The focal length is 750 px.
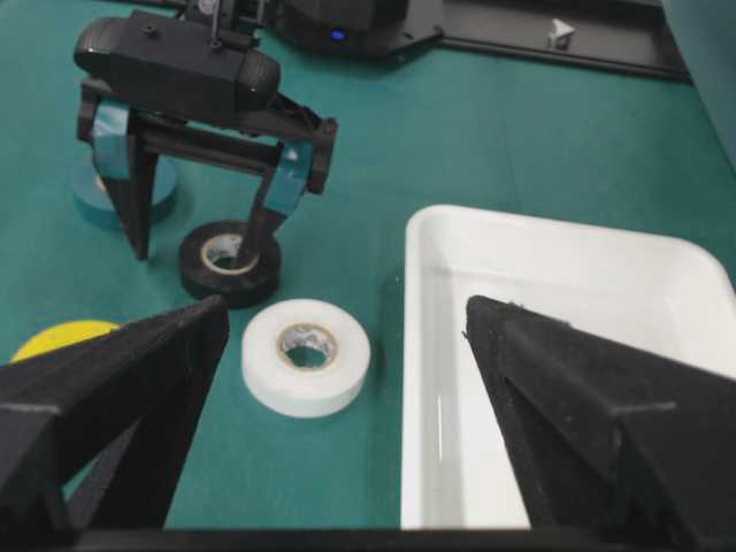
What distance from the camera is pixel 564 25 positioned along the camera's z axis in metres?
0.796

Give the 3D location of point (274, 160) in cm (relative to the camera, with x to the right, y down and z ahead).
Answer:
(-5.2, -7.2, 43.0)

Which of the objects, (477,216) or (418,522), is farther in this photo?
(477,216)

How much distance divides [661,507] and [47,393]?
0.074 meters

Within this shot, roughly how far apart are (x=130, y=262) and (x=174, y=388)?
15.30 inches

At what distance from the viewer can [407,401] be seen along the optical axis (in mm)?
397

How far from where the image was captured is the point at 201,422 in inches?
16.37

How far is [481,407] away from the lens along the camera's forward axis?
45.1 centimetres

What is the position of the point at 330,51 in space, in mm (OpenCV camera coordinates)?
(-31, -218, 692)

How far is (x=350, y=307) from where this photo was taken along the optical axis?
1.620 feet

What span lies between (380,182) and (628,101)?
1.037 feet

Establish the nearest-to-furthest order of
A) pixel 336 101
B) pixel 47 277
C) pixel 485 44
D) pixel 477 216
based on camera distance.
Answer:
pixel 47 277 → pixel 477 216 → pixel 336 101 → pixel 485 44

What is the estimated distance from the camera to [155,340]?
117 mm

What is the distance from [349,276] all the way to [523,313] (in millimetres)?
384

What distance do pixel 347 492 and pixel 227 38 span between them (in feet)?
0.800

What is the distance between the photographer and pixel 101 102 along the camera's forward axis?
0.389 m

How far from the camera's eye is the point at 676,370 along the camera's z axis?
100 mm

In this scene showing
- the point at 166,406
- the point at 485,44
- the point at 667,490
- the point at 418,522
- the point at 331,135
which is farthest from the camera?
the point at 485,44

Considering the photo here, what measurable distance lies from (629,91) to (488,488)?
51.6 cm

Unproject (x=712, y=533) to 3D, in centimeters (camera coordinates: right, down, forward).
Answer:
(3.6, 2.6, 7.7)

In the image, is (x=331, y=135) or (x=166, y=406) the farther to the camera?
(x=331, y=135)

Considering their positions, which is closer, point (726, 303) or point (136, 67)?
point (136, 67)

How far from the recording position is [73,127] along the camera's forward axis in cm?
58.4
